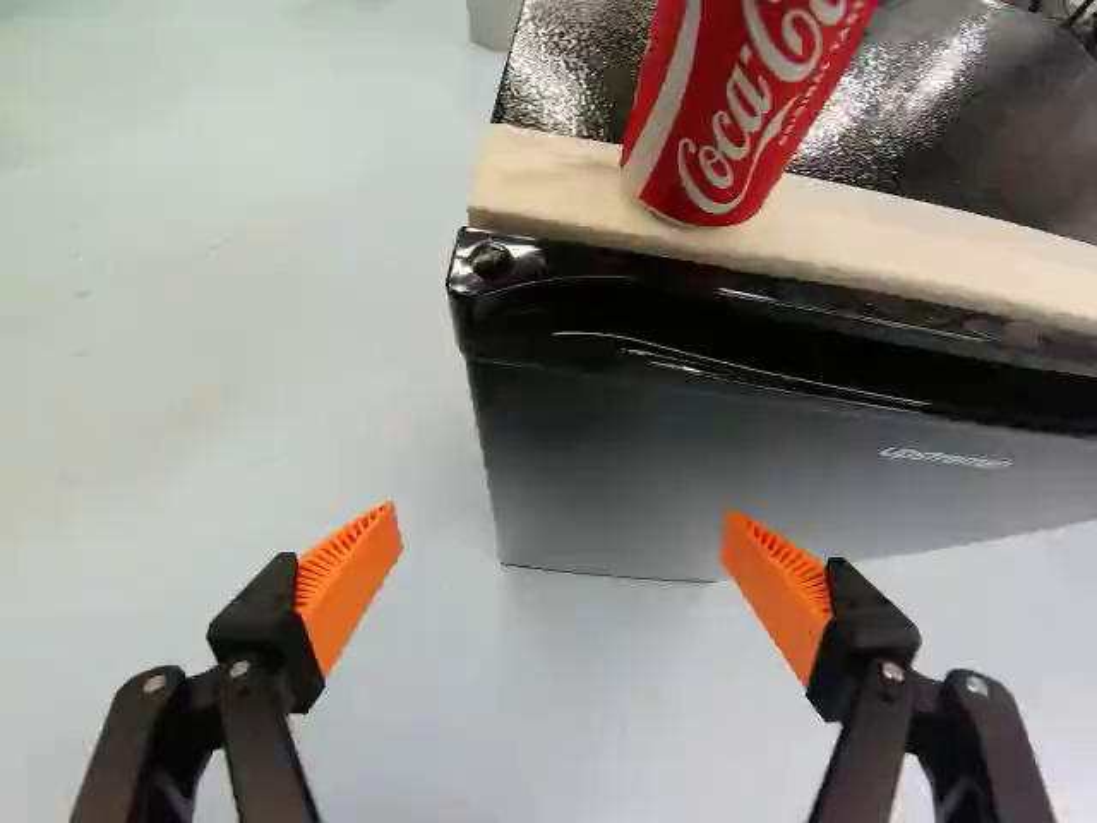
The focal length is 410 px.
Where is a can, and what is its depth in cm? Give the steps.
Location: (737, 112)
Endpoints: (639, 79), (813, 120)
Apparent size = sqrt((813 - 639)^2 + (120 - 79)^2) = 179 px
True size: about 5.9 cm
Distance = focal length * true size / apparent size = 410 * 5.9 / 179 = 13.5 cm
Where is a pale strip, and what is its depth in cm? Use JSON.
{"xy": [549, 186], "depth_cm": 16.5}
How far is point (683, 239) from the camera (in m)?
0.157
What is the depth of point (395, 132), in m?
1.344
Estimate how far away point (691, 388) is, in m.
0.175
